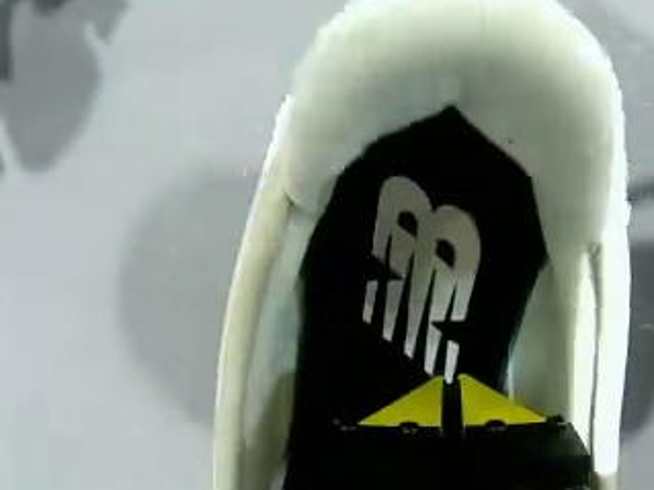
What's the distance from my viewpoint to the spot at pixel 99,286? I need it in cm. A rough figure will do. 18 cm
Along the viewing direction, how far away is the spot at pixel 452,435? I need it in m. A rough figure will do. 0.08 m
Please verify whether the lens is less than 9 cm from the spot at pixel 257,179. nope
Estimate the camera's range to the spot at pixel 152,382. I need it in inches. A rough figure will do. 7 in
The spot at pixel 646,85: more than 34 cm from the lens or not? nope
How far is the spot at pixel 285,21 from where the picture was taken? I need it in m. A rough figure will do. 0.17 m
